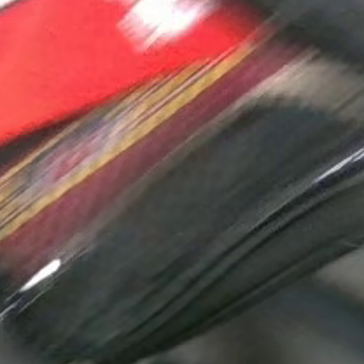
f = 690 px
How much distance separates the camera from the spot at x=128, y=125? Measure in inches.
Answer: The camera is 7.3 inches from the spot at x=128, y=125.
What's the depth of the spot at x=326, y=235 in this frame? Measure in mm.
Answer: Roughly 169 millimetres.
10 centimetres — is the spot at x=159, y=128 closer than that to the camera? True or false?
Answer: false
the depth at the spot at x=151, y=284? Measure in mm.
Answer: Looks like 173 millimetres.
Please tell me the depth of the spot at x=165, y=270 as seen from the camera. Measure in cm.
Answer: Maybe 17.3 centimetres.
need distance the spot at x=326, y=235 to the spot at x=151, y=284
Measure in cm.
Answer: Around 4.4 centimetres.
